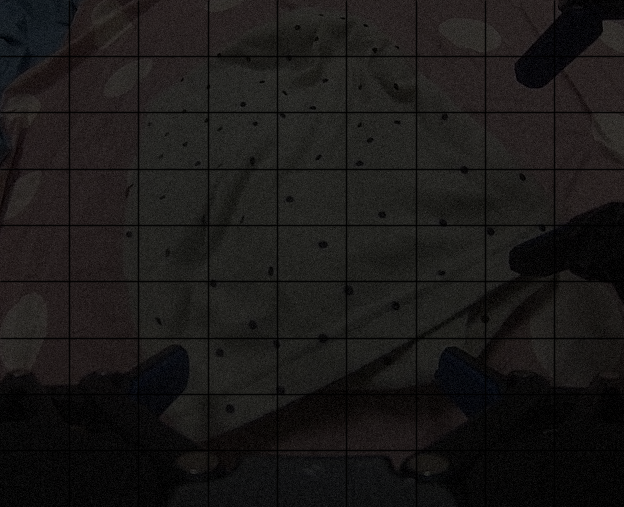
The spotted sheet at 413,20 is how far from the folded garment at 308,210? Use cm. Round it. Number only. 30
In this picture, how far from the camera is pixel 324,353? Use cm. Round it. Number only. 16
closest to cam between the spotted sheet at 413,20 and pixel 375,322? pixel 375,322
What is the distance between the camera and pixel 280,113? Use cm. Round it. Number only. 22
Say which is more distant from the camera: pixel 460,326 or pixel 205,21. pixel 205,21
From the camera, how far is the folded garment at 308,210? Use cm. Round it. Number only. 18
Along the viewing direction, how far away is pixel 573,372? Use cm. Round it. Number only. 16
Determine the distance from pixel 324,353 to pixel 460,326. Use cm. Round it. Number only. 6
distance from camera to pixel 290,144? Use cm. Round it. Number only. 20
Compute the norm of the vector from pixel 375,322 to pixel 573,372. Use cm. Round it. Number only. 11
